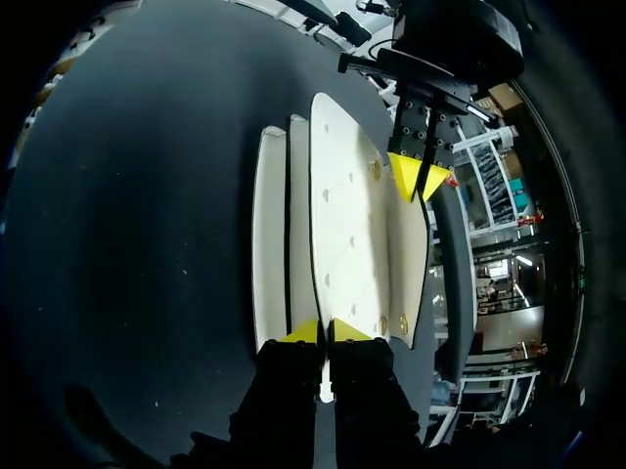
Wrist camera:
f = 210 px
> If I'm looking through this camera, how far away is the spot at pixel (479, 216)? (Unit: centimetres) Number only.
311.6
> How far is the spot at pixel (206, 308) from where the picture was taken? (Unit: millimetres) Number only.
123
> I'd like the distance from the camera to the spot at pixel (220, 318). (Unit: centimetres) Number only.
12.8
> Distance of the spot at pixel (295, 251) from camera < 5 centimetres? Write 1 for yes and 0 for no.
0
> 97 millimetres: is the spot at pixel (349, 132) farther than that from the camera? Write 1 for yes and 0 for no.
1
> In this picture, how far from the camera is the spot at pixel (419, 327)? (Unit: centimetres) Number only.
36.8
